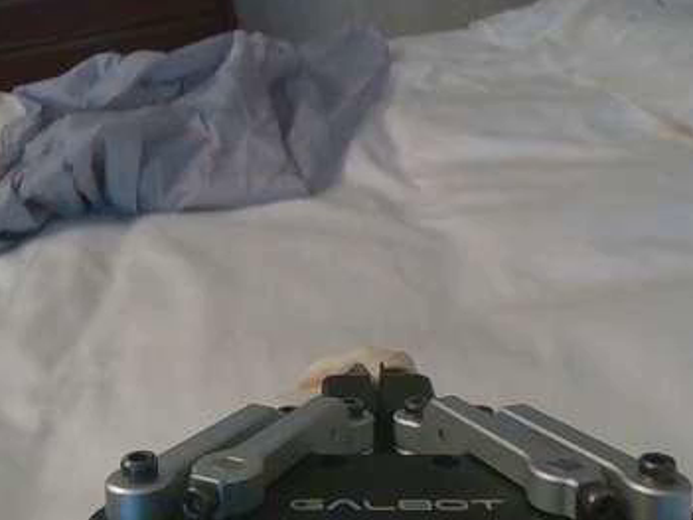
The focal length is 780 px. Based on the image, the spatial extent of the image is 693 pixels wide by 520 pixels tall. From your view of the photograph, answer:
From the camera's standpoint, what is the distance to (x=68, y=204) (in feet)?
2.45

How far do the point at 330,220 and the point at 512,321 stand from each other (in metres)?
0.24

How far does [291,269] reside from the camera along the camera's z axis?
0.61 m

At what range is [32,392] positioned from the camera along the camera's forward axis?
50.8cm

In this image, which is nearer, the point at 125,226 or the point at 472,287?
the point at 472,287

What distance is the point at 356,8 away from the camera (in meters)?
3.18

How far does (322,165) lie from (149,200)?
0.18 m

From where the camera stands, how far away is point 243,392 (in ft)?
1.55

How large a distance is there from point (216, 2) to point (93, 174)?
6.761ft

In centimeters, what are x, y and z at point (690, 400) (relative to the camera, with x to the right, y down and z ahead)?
(18.0, 7.3, 41.2)

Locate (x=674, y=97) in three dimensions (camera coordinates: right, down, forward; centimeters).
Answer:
(33.3, -16.5, 78.1)

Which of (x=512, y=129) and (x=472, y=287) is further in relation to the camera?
(x=512, y=129)

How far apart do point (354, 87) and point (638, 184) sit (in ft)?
1.62

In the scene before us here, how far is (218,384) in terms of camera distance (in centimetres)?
48.4

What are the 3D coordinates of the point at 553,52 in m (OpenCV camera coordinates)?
(0.291, -0.292, 1.074)

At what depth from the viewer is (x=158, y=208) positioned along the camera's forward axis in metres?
0.76

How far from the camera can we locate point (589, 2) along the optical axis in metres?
1.17

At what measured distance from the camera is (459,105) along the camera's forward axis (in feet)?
3.06

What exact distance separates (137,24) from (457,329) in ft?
7.94

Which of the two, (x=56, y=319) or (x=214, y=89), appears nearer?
(x=56, y=319)

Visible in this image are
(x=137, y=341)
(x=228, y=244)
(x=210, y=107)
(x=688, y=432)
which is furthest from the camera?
(x=210, y=107)

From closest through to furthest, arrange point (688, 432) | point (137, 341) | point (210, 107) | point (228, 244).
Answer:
point (688, 432) → point (137, 341) → point (228, 244) → point (210, 107)

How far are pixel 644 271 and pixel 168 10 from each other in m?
2.42
